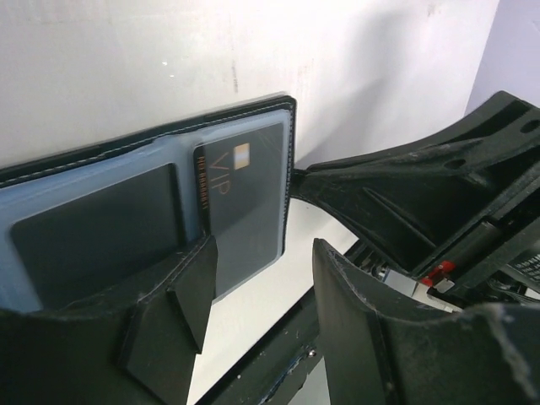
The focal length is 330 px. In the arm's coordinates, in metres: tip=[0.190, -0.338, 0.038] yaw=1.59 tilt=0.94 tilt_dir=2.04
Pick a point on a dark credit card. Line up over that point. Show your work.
Dark credit card: at (240, 175)
Spot straight below the gripper: (232, 225)
Offset right in the image ≈ 0.006 m
Offset up in the image ≈ 0.025 m
Image right, in the arm's axes = (cos(yaw), sin(yaw)) = (cos(1.59), sin(1.59)) = (-0.019, 1.000)
Image up, in the arm's axes = (-sin(yaw), cos(yaw)) = (-1.000, -0.019)
Move = offset right × image right + offset up × image up = 0.006 × (-0.019, 1.000) + 0.025 × (-1.000, -0.019) = (-0.025, 0.006) m
New position = tip + move = (0.190, -0.338) + (-0.025, 0.006) = (0.165, -0.332) m
Length of the move = √((-0.025)² + 0.006²) = 0.026 m
Lined up to begin with (within 0.02 m)? 0.026 ≥ 0.02, so no
